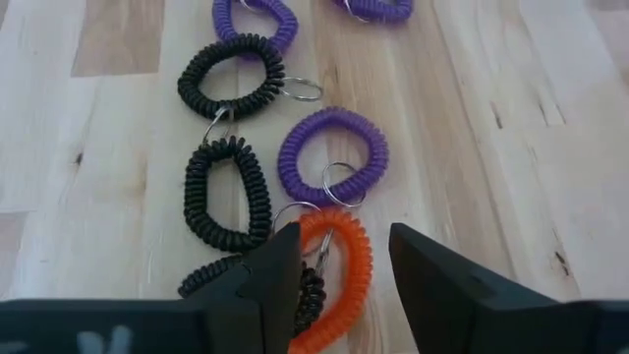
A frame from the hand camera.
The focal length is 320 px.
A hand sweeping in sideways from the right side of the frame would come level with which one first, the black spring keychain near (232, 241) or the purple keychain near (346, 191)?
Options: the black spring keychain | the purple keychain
the purple keychain
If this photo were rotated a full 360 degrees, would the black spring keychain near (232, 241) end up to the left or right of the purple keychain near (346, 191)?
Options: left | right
left
